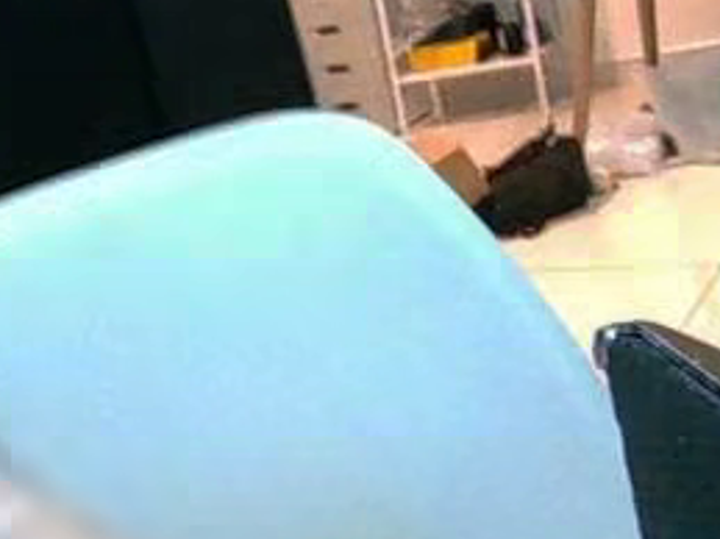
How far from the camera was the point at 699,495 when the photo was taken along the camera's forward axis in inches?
3.82

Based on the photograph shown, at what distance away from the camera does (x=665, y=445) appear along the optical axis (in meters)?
0.103

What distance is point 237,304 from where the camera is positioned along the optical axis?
44.7cm

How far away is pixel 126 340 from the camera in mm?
429

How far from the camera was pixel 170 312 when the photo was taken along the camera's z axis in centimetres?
43.8

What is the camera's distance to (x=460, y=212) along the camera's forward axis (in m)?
0.474

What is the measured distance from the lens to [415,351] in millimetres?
456

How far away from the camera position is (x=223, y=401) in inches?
17.04
